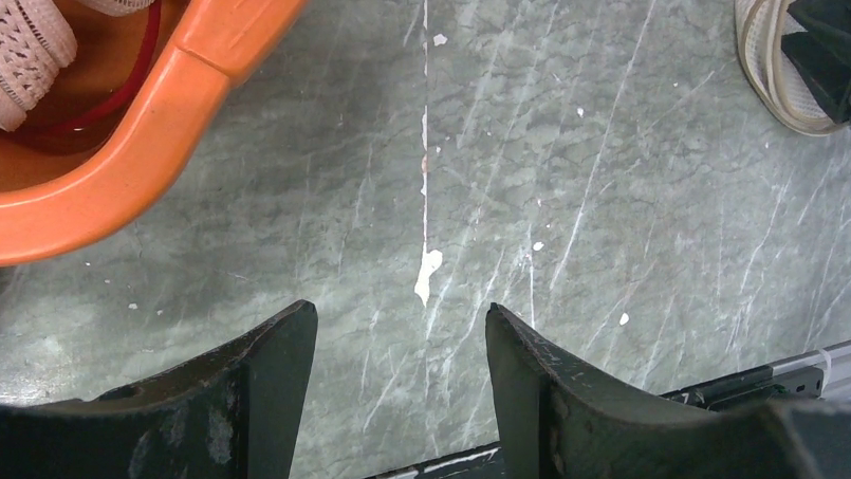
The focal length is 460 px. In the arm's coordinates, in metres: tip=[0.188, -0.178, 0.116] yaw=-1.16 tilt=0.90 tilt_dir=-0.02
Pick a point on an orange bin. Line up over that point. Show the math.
Orange bin: pixel (62, 185)
Spot straight below the gripper: (314, 270)
Error right in the image: about -0.087 m
Error up in the image: about 0.038 m
Image right, in the arm's axes = (cos(yaw), sin(yaw)) = (cos(-1.16), sin(-1.16)) = (0.399, -0.917)
Image up, in the arm's axes = (-sin(yaw), cos(yaw)) = (0.917, 0.399)
Move = error right * image right + error up * image up = -0.087 * (0.399, -0.917) + 0.038 * (0.917, 0.399) = (0.000, 0.095) m
Goal = tip + move = (0.188, -0.178) + (0.000, 0.095) = (0.188, -0.083) m
Distance to move = sqrt(0.000^2 + 0.095^2) = 0.095 m
Lined up before the move (within 0.02 m)? 0.095 >= 0.02, so no
